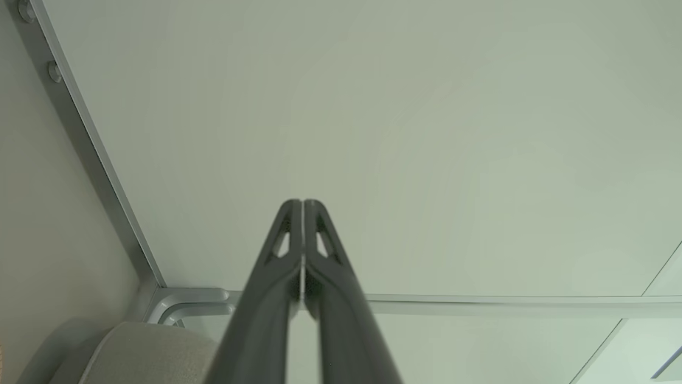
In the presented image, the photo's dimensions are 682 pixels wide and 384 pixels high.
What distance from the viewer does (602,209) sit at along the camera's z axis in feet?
2.291

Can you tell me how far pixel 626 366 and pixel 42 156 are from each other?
1.405 m

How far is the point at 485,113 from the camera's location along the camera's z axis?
1.927 ft

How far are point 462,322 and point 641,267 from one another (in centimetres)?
37.5

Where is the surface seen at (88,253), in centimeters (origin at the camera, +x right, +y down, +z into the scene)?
(-51.1, 12.7, 66.4)

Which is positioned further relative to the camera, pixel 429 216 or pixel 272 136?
pixel 429 216

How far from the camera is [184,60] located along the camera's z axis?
1.718ft

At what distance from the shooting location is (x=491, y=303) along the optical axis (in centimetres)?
85.7

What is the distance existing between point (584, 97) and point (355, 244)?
454mm

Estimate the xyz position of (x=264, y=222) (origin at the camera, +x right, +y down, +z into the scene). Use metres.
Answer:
(-0.156, 0.063, 0.724)

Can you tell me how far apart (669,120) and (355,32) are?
19.83 inches

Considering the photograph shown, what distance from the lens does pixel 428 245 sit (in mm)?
765

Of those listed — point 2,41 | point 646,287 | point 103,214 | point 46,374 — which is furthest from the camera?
point 646,287

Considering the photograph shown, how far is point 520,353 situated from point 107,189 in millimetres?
1071

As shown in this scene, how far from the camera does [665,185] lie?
66.6cm

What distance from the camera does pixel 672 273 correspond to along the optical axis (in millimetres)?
791

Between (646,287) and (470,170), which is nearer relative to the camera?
(470,170)

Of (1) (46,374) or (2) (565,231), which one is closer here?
(1) (46,374)

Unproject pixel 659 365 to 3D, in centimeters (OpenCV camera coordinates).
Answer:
(80.8, 44.3, 97.2)

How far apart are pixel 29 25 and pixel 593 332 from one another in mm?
1319

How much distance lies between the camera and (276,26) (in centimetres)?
50.1

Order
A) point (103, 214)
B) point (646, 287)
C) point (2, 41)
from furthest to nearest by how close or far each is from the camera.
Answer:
1. point (646, 287)
2. point (103, 214)
3. point (2, 41)

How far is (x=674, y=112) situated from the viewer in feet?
1.924
